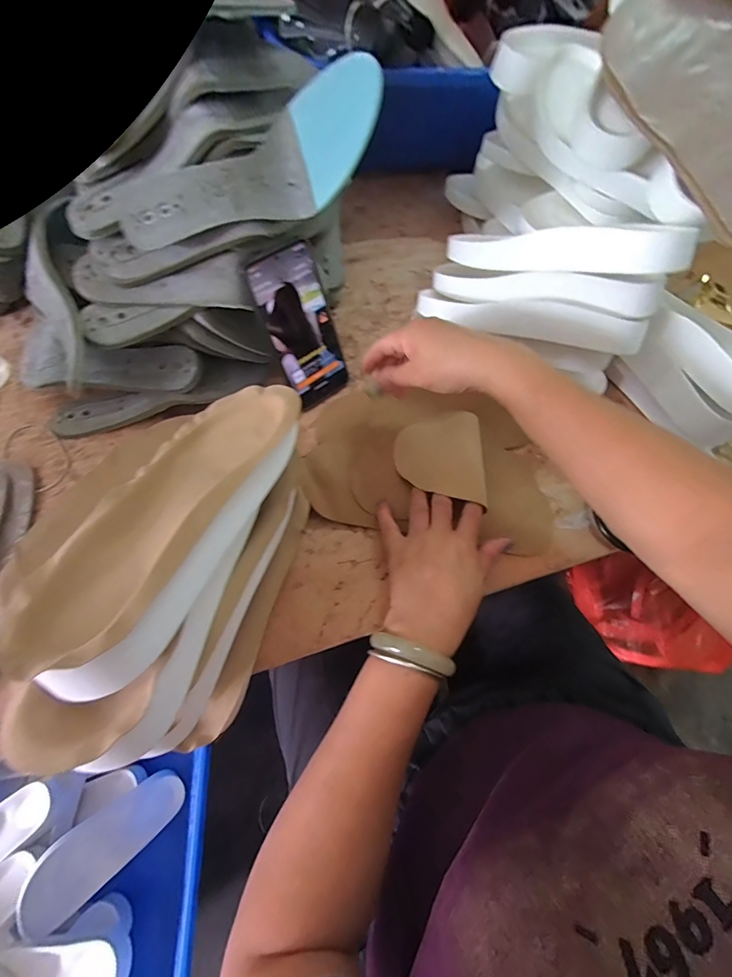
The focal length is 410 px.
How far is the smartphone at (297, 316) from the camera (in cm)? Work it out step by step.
Opposite edges: (272, 253), (330, 397)
Actual size across the view ≈ 16.5 cm
Size in pixels = sqrt((330 - 272)^2 + (397 - 253)^2) = 155 px
Distance = focal length * actual size / size in pixels = 410 * 16.5 / 155 = 43.6 cm
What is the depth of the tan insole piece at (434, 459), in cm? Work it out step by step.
Opposite edges: (461, 411), (461, 501)
Actual size across the view ≈ 9.5 cm
Size in pixels = 501 - 411 = 90 px
Distance = focal length * actual size / size in pixels = 410 * 9.5 / 90 = 43.3 cm
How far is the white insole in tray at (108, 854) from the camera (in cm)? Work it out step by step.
Opposite edges: (16, 924), (176, 774)
Actual size across the view ≈ 35.2 cm
Size in pixels = sqrt((176 - 16)^2 + (924 - 774)^2) = 219 px
Distance = focal length * actual size / size in pixels = 410 * 35.2 / 219 = 65.9 cm
